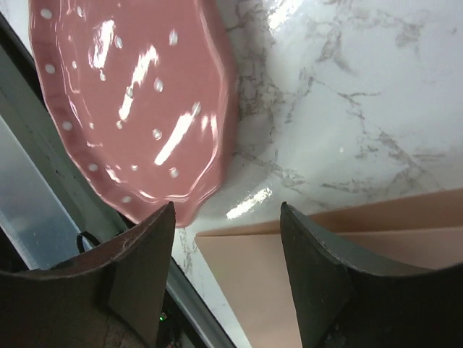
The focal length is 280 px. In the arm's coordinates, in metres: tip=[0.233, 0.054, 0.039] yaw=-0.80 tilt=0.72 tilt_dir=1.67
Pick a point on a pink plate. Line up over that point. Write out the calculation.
Pink plate: pixel (137, 74)
Going straight down, the gripper lands at: (257, 188)
Offset right in the picture ≈ -0.085 m
Offset up in the picture ≈ 0.063 m
Picture right, in the arm's axes = (cos(yaw), sin(yaw)) = (cos(-0.80), sin(-0.80)) = (0.697, -0.717)
Picture up, in the arm's axes = (-sin(yaw), cos(yaw)) = (0.717, 0.697)
Move = offset right · picture right + offset up · picture up = -0.085 · (0.697, -0.717) + 0.063 · (0.717, 0.697) = (-0.014, 0.105) m
Target = tip + move = (0.233, 0.054) + (-0.014, 0.105) = (0.219, 0.159) m
Distance to move = √((-0.014)² + 0.105²) = 0.106 m
Lined up already (within 0.02 m)? 0.106 ≥ 0.02, so no
